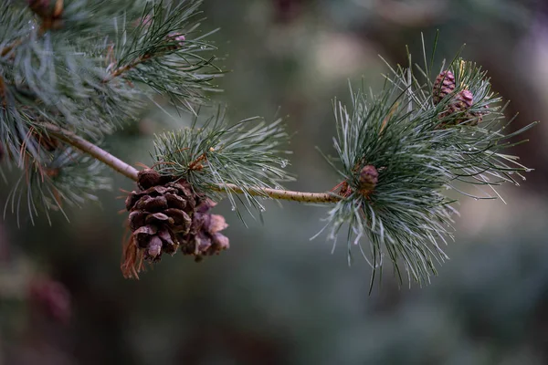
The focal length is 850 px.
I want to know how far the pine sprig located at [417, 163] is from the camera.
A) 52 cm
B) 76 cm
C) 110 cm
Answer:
A
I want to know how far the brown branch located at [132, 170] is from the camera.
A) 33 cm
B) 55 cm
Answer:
B
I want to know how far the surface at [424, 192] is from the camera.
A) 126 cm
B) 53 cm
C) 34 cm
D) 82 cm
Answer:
B
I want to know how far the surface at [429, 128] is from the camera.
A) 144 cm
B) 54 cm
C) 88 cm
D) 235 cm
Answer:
B
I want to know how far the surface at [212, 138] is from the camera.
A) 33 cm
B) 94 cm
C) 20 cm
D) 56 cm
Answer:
D
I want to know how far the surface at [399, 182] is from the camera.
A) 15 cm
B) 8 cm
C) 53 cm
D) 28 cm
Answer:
C
